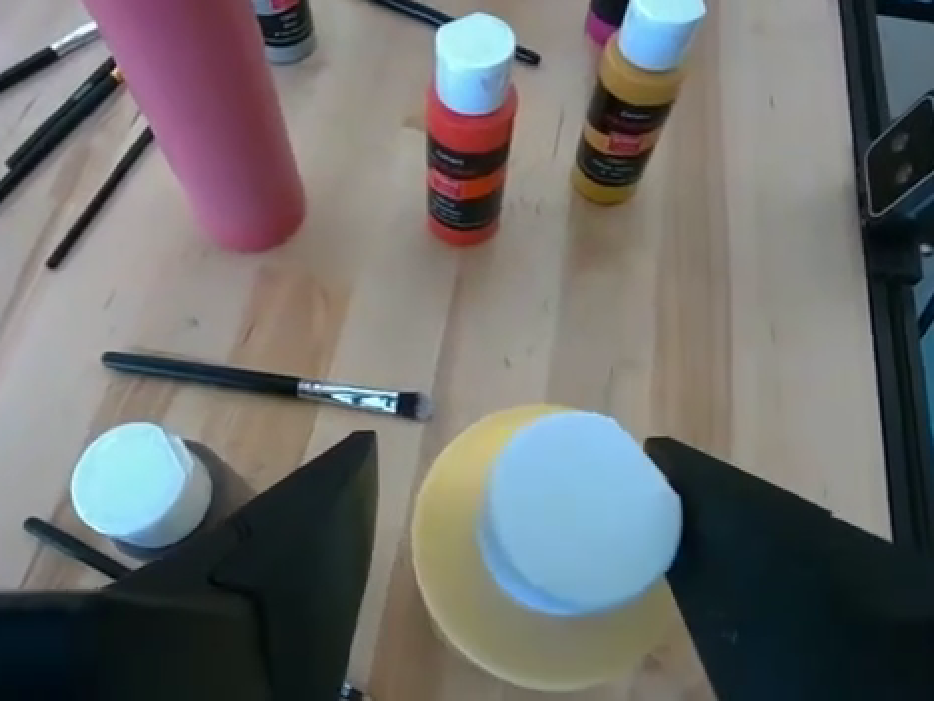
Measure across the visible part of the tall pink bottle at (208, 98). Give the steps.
True size ~ 4.6 cm
Edges: (151, 129), (267, 67)
Apparent size = sqrt((267 - 151)**2 + (129 - 67)**2) = 132 px
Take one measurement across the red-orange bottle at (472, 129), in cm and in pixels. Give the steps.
True size ~ 3.3 cm
Edges: (425, 129), (512, 129)
Apparent size = 512 - 425 = 87 px
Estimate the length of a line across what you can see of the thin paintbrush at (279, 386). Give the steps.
True size ~ 13.6 cm
Edges: (101, 361), (428, 408)
Apparent size = sqrt((428 - 101)**2 + (408 - 361)**2) = 330 px
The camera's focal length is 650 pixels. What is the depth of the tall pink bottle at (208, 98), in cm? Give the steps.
Depth = focal length * true size / apparent size = 650 * 4.6 / 132 = 22.7 cm
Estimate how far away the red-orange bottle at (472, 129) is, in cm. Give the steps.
Depth = focal length * true size / apparent size = 650 * 3.3 / 87 = 24.7 cm
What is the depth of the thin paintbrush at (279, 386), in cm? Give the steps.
Depth = focal length * true size / apparent size = 650 * 13.6 / 330 = 26.8 cm
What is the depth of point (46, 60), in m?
0.332
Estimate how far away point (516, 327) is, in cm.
28.3
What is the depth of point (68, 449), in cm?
25.2
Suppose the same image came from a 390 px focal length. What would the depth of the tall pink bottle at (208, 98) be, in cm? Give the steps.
Depth = focal length * true size / apparent size = 390 * 4.6 / 132 = 13.6 cm
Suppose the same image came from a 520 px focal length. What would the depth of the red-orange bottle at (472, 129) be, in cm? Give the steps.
Depth = focal length * true size / apparent size = 520 * 3.3 / 87 = 19.7 cm
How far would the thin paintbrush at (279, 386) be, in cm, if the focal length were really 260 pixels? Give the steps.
Depth = focal length * true size / apparent size = 260 * 13.6 / 330 = 10.7 cm
